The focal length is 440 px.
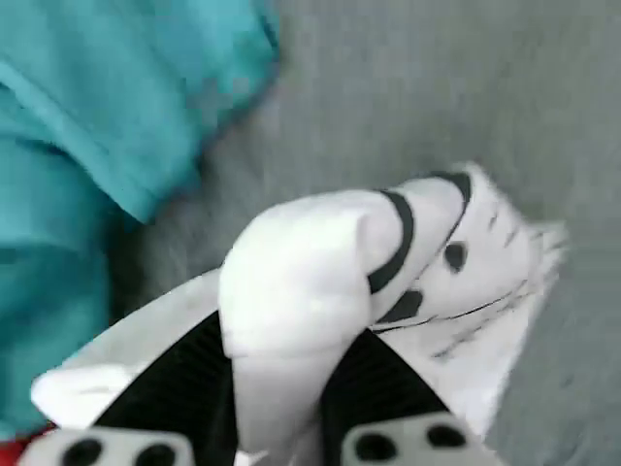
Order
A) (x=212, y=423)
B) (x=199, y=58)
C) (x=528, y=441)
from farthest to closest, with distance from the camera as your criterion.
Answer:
(x=528, y=441) > (x=199, y=58) > (x=212, y=423)

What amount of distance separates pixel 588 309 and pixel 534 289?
1.68 inches

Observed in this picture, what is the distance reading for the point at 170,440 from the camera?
0.072 metres

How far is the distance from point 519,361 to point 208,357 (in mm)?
234

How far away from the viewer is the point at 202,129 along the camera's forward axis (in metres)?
0.223

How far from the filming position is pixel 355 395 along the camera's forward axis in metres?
0.087

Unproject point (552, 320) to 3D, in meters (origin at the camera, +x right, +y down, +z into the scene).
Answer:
(0.155, 0.057, 0.270)

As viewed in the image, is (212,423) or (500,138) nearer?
(212,423)

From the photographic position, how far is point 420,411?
0.083 meters

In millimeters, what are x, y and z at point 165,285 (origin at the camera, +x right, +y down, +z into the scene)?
(-70, 31, 233)

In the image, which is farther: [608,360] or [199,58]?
[608,360]

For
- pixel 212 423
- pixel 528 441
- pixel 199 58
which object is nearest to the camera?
pixel 212 423

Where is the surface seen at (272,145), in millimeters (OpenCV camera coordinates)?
(-13, -43, 230)

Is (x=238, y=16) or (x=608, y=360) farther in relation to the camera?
(x=608, y=360)

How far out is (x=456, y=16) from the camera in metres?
0.237

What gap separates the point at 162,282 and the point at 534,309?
21.7cm

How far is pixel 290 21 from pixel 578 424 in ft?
0.977

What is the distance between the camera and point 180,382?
0.091 m

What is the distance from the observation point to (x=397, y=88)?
23.8 centimetres

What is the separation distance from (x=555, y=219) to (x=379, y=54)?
143mm

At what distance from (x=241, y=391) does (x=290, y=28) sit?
18.8 cm

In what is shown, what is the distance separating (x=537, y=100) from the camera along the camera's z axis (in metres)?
0.252

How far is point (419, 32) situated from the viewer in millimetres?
235
